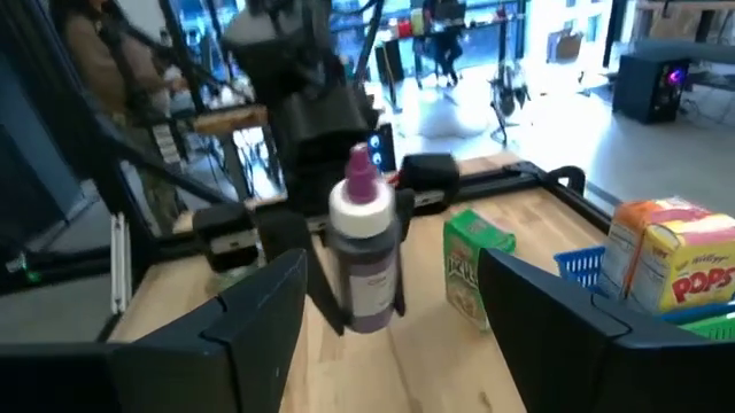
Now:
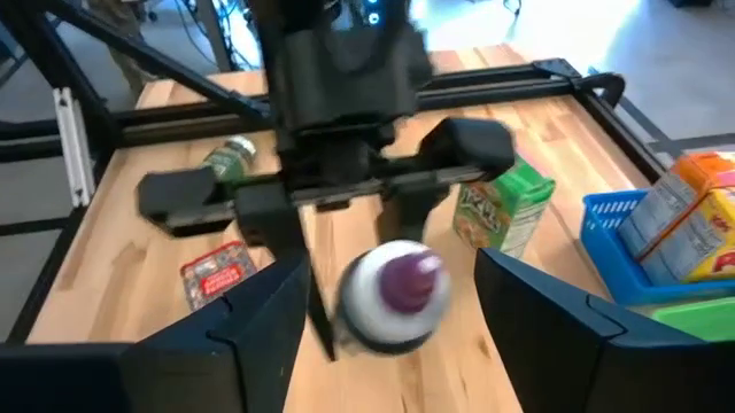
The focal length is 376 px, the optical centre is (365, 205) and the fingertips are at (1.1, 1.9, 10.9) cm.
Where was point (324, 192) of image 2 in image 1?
[323, 217]
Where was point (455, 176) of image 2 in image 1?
[422, 197]
